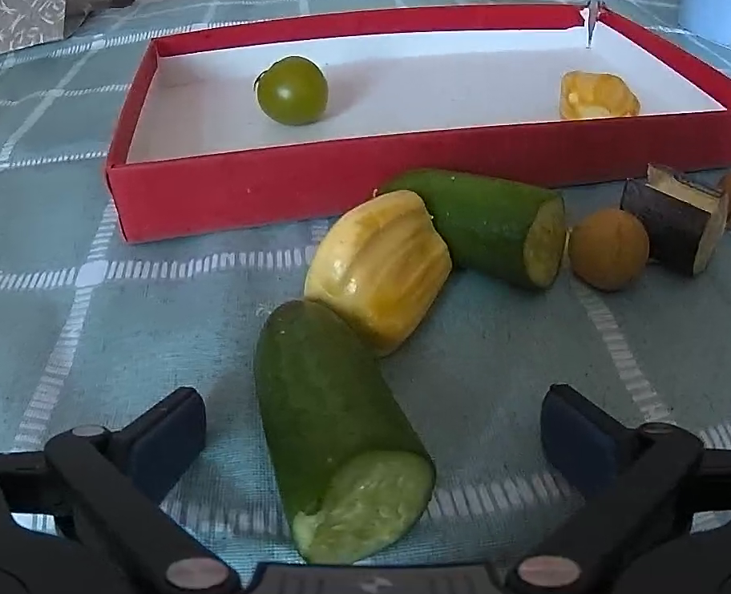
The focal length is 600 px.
the spot at pixel (618, 531) z-depth - 69 mm
larger camera distance the spot at pixel (714, 127) or the spot at pixel (4, 34) - the spot at pixel (4, 34)
the spot at pixel (388, 88) depth value - 332 mm
closer to camera (the spot at pixel (227, 143) vs the spot at pixel (499, 200)) - the spot at pixel (499, 200)
the spot at pixel (212, 58) distance from lens - 352 mm
the spot at pixel (499, 200) to the spot at pixel (212, 58) dist - 244 mm
